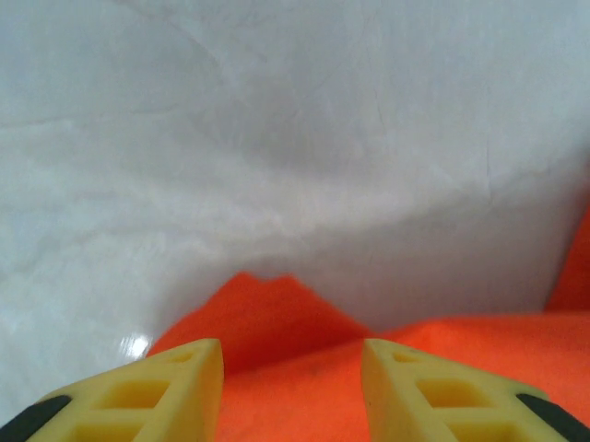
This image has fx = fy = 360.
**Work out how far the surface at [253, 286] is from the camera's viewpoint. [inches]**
Somewhere near 5.8 inches.

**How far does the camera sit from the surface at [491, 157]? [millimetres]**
It's 142 millimetres away.

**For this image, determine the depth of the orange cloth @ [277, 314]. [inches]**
5.6 inches or so.

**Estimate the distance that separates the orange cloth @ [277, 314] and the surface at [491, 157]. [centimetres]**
Around 10.5 centimetres.

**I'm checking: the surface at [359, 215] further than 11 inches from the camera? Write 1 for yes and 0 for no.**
0

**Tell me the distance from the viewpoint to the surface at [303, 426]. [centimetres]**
Close to 14.1 centimetres.

